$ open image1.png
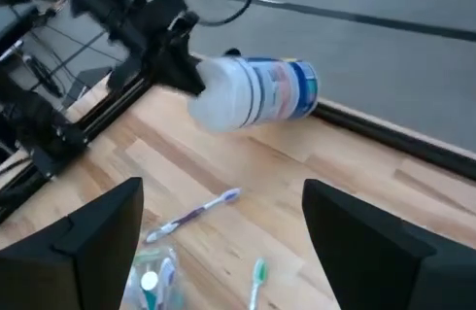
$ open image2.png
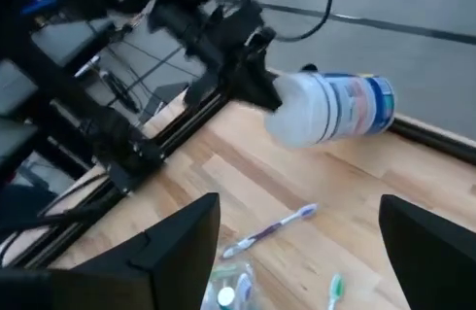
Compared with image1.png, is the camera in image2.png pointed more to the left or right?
left
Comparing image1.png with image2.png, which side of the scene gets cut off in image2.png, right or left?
right
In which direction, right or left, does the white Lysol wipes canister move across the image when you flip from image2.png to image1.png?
left
